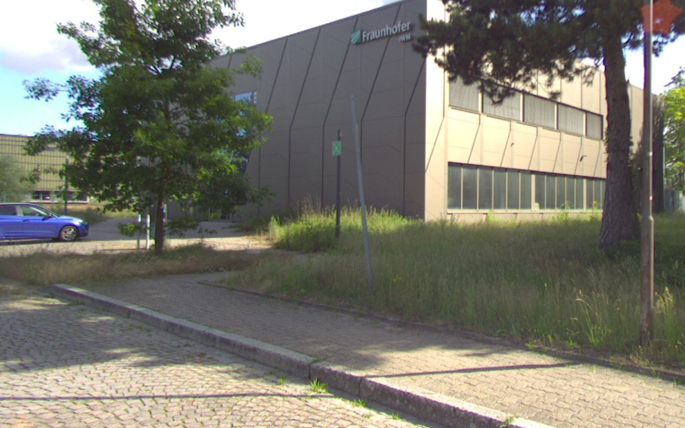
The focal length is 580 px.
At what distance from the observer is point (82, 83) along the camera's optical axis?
1378cm

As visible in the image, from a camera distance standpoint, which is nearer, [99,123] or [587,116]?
[99,123]

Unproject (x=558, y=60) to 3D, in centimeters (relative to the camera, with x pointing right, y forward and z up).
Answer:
(376, 956, 260)

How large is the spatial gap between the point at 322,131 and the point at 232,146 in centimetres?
1499

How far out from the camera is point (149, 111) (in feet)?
42.1

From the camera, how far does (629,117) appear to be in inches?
497

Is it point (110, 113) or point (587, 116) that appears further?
point (587, 116)

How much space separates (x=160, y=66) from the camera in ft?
48.8

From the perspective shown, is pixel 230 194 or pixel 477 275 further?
pixel 230 194

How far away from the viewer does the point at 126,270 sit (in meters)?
11.5

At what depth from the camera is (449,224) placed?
74.6ft

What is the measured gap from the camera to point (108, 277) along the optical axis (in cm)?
1126

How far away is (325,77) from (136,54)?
54.0ft

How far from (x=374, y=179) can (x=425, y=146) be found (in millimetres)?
3205

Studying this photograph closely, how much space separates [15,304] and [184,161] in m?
4.21

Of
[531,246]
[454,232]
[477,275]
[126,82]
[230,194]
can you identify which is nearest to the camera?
[477,275]

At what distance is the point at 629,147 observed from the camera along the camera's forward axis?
41.8 feet

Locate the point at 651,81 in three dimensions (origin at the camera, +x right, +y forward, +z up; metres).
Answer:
(2.85, 4.98, 1.18)

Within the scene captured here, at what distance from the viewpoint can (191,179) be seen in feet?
46.7

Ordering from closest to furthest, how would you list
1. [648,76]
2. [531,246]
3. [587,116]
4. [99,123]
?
[648,76], [99,123], [531,246], [587,116]

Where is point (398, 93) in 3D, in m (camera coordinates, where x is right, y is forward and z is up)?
(2.47, 25.00, 5.15)

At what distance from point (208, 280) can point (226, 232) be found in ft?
56.2

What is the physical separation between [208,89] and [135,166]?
256 cm
